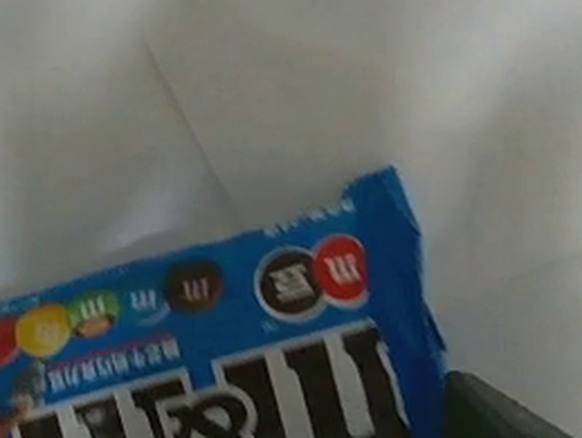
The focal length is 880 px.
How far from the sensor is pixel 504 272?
18.2 centimetres

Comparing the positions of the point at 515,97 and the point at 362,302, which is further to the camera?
the point at 515,97

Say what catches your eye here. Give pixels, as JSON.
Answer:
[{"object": "blue packet", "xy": [185, 394]}]

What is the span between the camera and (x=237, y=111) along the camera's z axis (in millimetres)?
199

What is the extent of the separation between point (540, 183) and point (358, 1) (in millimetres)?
57

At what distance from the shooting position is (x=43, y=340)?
173mm

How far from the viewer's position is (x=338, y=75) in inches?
7.75

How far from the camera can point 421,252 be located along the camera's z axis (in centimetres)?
18.4

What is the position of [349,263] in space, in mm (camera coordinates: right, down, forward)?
(11, 9, 169)

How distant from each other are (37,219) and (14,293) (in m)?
0.018

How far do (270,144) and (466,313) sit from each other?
0.183 feet

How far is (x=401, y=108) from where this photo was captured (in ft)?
0.634

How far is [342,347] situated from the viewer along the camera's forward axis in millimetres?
168

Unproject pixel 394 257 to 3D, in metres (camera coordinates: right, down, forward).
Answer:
(0.020, 0.008, 0.169)

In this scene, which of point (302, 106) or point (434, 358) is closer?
point (434, 358)

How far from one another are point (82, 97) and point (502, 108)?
94 mm

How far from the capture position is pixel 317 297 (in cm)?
16.8
